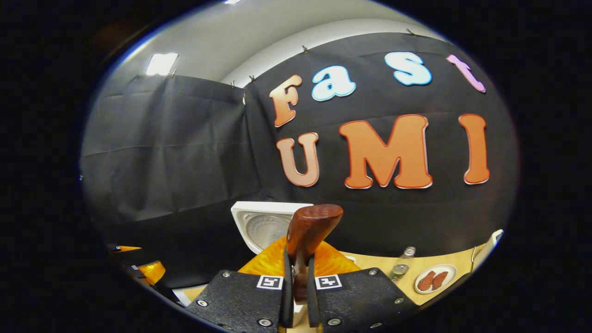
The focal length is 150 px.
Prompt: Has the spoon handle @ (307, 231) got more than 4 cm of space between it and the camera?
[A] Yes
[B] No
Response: [A]

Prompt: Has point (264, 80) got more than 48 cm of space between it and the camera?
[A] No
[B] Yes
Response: [B]

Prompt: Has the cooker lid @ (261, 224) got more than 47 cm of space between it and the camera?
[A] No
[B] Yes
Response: [A]

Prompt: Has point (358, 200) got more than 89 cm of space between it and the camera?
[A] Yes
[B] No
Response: [B]

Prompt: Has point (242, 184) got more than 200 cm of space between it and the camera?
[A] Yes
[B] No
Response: [B]

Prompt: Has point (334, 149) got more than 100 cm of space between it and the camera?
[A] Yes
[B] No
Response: [B]

